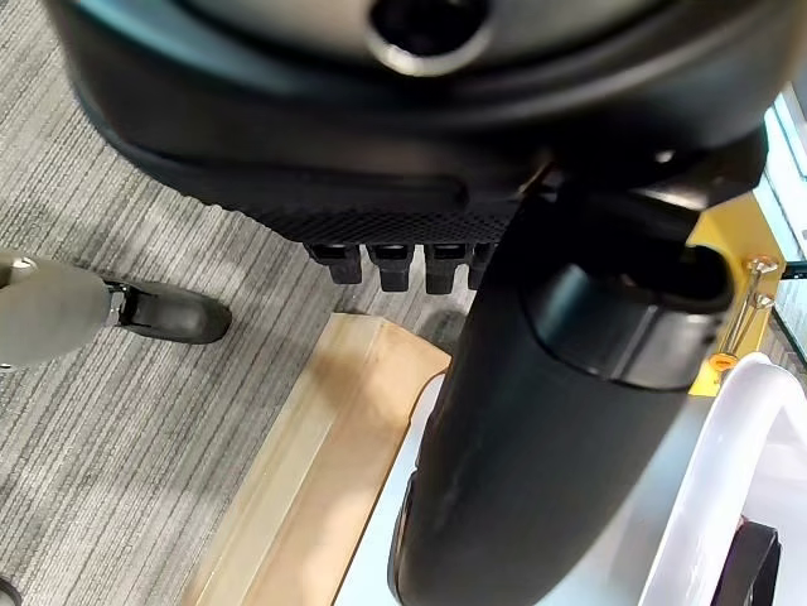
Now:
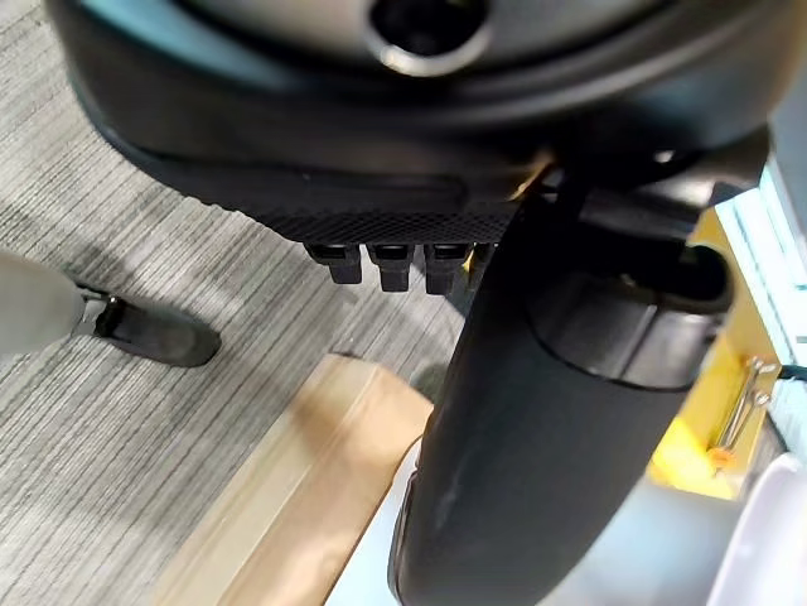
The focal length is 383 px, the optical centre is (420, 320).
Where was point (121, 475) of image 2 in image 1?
[166, 447]
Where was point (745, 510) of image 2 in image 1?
[721, 403]
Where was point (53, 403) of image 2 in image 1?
[92, 392]
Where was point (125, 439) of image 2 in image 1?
[163, 416]
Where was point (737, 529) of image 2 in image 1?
[712, 420]
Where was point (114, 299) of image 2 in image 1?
[126, 289]
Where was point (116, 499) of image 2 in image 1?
[166, 469]
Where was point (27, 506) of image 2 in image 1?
[89, 485]
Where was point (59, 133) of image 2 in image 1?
[35, 131]
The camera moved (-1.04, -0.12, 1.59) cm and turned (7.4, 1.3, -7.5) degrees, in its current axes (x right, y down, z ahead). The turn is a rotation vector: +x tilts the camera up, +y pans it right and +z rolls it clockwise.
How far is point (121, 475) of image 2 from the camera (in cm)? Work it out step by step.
Same point in image 1: (166, 447)
Lens distortion: small
Corrected for the turn = (166, 447) rotated by (-7.4, -1.3, 7.5) degrees = (122, 469)
Parallax in y = 469 - 475 = -6 px, too small to triangulate
Depth by eye ≈ 45.2 cm
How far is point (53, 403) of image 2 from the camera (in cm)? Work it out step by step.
Same point in image 1: (92, 392)
Lens distortion: small
Corrected for the turn = (92, 392) rotated by (-7.4, -1.3, 7.5) degrees = (57, 400)
Parallax in x = 57 - 53 = 4 px, too small to triangulate
Depth by eye ≈ 42.8 cm
